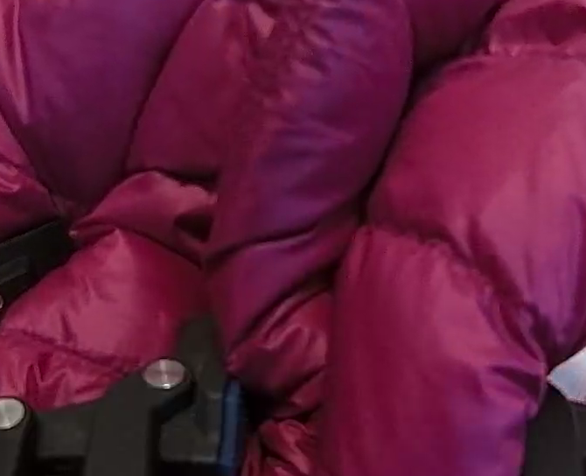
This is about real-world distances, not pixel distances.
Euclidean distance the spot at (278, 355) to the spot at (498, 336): 3.4 cm
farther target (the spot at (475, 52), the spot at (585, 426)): the spot at (475, 52)
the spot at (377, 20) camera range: 8.2 cm
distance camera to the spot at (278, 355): 8.5 cm
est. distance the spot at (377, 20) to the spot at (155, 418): 7.1 cm
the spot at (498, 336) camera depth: 6.6 cm
